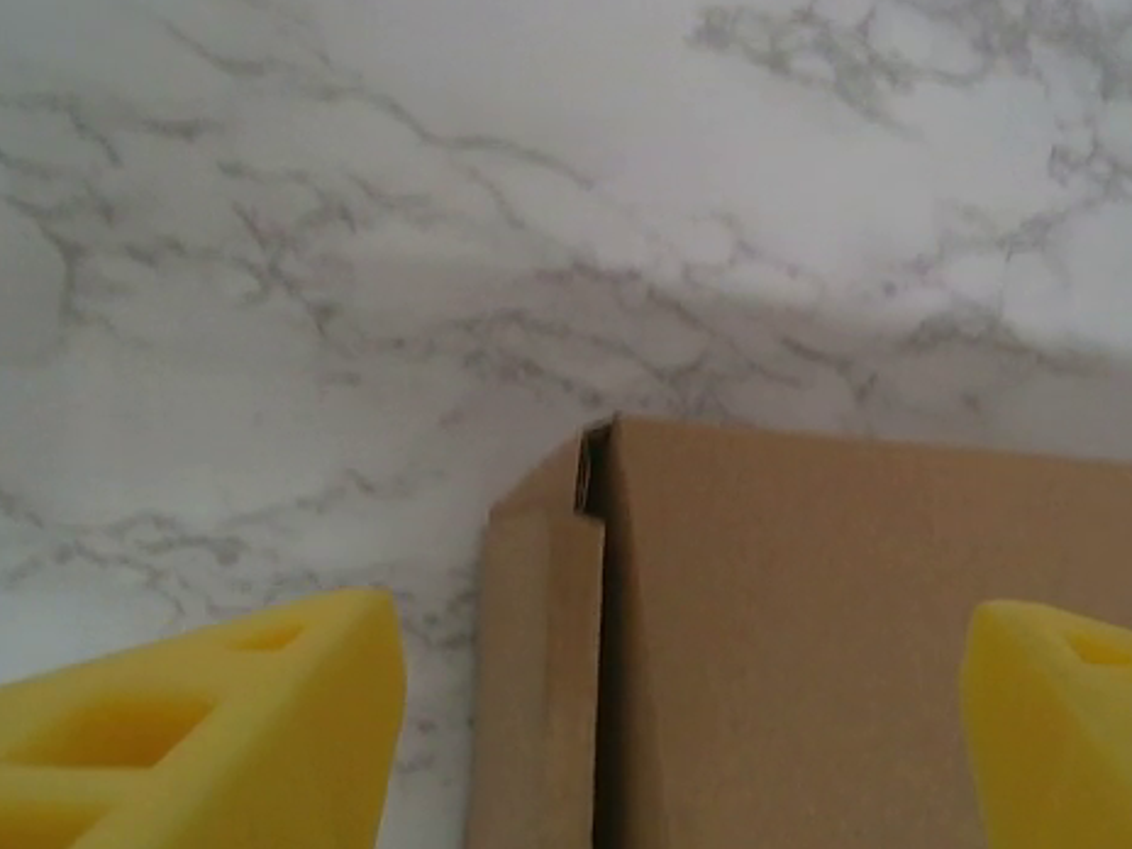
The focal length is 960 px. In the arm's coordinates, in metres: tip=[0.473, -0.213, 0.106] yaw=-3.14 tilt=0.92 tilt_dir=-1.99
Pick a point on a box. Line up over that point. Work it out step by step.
Box: at (725, 608)
Going straight down, the gripper lands at: (481, 637)
Error right in the image ≈ 0.036 m
Error up in the image ≈ 0.006 m
Image right, in the arm's axes = (cos(yaw), sin(yaw)) = (cos(-3.14), sin(-3.14)) = (-1.000, -0.002)
Image up, in the arm's axes = (-sin(yaw), cos(yaw)) = (0.002, -1.000)
Move = error right × image right + error up × image up = 0.036 × (-1.000, -0.002) + 0.006 × (0.002, -1.000) = (-0.036, -0.006) m
New position = tip + move = (0.473, -0.213) + (-0.036, -0.006) = (0.437, -0.219) m
Distance to move = √((-0.036)² + (-0.006)²) = 0.036 m
Lined up before the move (within 0.02 m)? 0.036 ≥ 0.02, so no
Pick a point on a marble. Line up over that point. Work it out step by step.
Marble: at (384, 125)
Going straight down, the gripper lands at: (481, 637)
Error right in the image ≈ -0.022 m
Error up in the image ≈ 0.097 m
Image right, in the arm's axes = (cos(yaw), sin(yaw)) = (cos(-3.14), sin(-3.14)) = (-1.000, -0.002)
Image up, in the arm's axes = (-sin(yaw), cos(yaw)) = (0.002, -1.000)
Move = error right × image right + error up × image up = -0.022 × (-1.000, -0.002) + 0.097 × (0.002, -1.000) = (0.022, -0.097) m
New position = tip + move = (0.473, -0.213) + (0.022, -0.097) = (0.495, -0.310) m
Distance to move = √(0.022² + (-0.097)²) = 0.099 m
Lined up before the move (within 0.02 m)? 0.099 ≥ 0.02, so no
